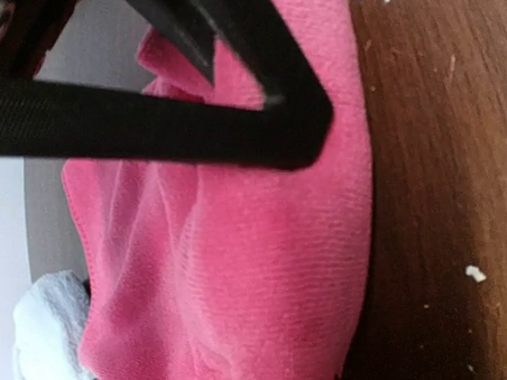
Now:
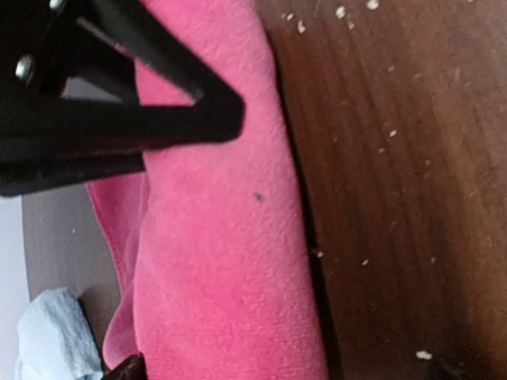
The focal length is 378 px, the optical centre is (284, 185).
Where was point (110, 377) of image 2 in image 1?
on the gripper
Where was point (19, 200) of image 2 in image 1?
[20, 162]
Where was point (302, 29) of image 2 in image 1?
out of view
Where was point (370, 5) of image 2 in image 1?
out of view
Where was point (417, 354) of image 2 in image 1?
out of view
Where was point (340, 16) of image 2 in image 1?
out of view
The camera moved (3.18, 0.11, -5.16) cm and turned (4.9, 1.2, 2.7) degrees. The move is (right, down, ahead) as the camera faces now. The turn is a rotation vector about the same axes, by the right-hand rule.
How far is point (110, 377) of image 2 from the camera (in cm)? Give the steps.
Match in image 1: it moves with the camera, so can't triangulate
Depth by eye ~ 7.6 cm
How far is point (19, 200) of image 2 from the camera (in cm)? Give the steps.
Match in image 1: (20, 162)
Lens distortion: too large to triangulate
Depth by eye ~ 50.9 cm
